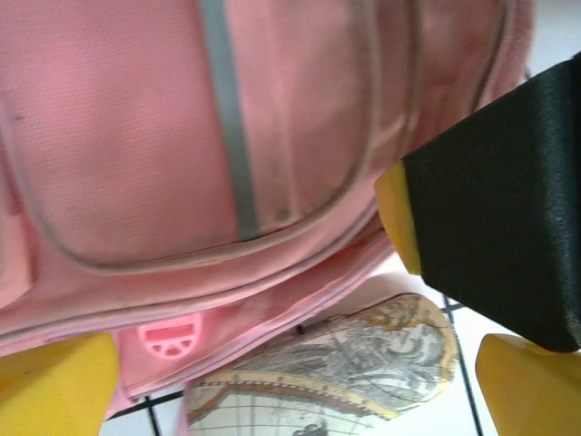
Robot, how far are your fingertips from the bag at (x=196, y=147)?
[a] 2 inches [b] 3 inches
[b]
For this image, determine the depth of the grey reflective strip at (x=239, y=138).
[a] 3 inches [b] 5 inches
[b]
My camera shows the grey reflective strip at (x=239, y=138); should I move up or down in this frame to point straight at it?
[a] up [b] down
[a]
